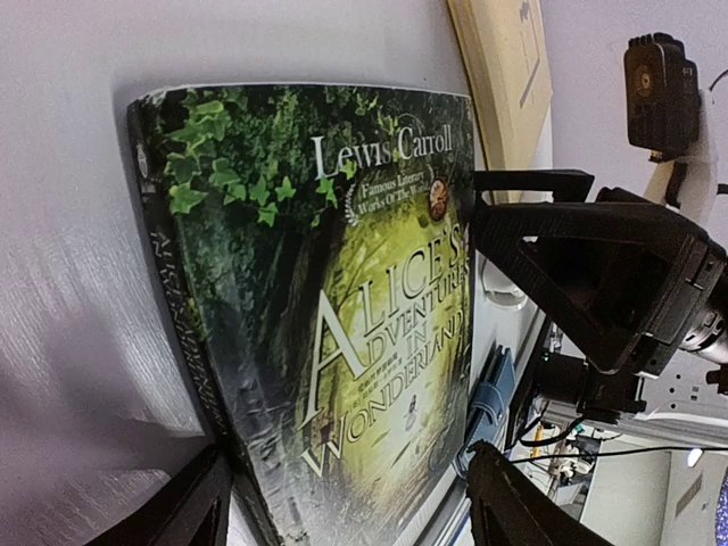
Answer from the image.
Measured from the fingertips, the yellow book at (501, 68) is 21.6cm away.
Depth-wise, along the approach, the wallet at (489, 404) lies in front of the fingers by 14.0cm.
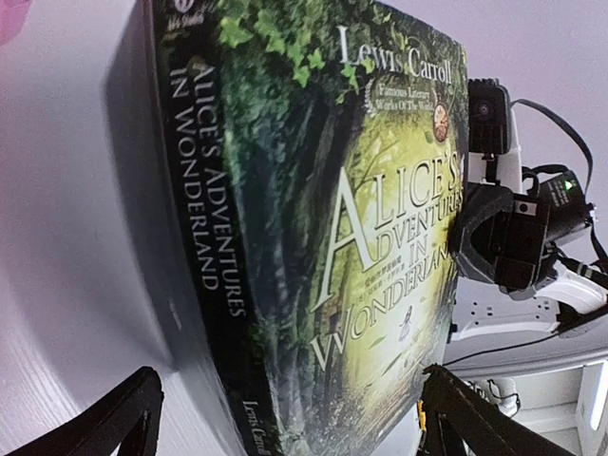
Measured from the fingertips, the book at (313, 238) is 4.9cm away.
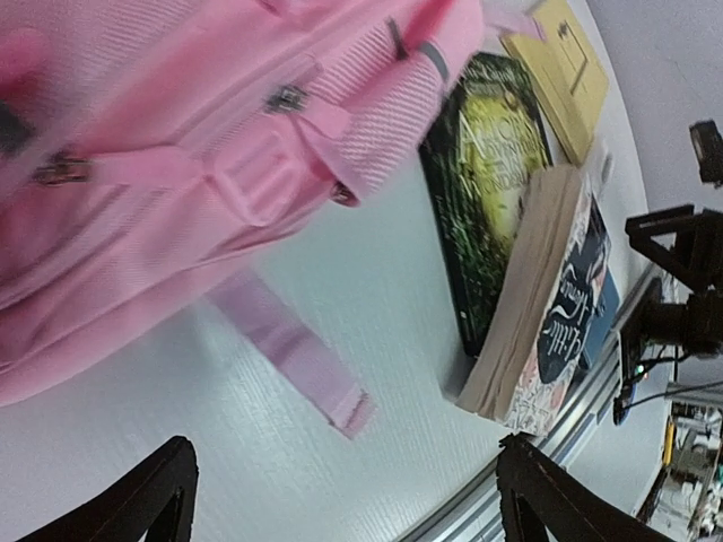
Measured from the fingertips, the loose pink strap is 10.1cm away.
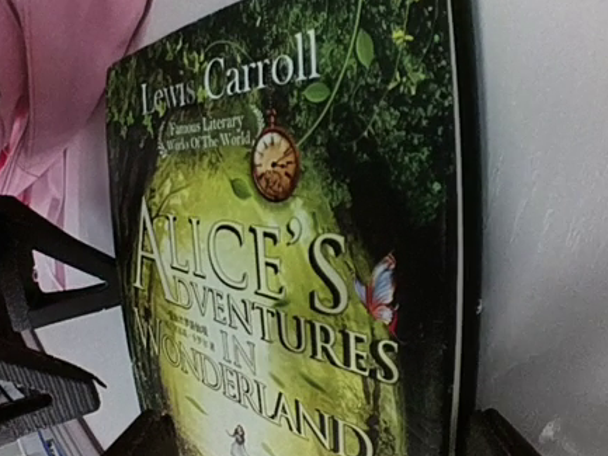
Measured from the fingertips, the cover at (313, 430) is 2.3cm away.
